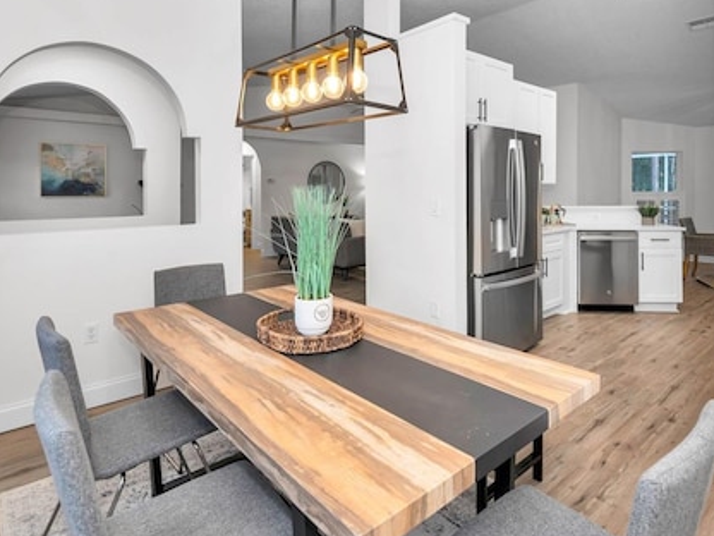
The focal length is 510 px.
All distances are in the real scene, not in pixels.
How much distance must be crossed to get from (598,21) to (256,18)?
3.29 metres

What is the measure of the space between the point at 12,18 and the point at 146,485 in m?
2.57

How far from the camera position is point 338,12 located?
4.11 metres

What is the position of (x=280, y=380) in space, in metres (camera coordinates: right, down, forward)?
(-0.21, 0.32, 1.54)

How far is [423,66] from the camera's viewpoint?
3.43 meters

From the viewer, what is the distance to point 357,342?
6.16 ft

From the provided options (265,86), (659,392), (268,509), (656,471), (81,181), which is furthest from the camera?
(265,86)

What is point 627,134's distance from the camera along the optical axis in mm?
8263

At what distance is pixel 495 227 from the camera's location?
3.61 m

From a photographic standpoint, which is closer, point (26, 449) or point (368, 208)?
point (26, 449)

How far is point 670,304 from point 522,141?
9.26ft

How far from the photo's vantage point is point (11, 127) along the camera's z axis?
17.6 feet

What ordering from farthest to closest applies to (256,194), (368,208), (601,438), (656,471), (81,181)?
(256,194) → (81,181) → (368,208) → (601,438) → (656,471)

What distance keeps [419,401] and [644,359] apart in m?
3.15

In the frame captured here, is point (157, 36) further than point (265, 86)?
No

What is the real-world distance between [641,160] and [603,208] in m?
4.03

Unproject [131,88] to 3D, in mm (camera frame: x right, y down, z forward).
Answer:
(-1565, -1269, 3697)

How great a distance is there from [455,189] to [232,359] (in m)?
2.05

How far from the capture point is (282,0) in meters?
3.83

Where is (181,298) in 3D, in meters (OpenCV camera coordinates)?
(-0.94, 0.15, 2.93)

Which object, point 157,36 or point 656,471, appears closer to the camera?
point 656,471

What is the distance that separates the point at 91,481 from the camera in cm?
113

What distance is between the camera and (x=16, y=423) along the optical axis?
10.4 ft
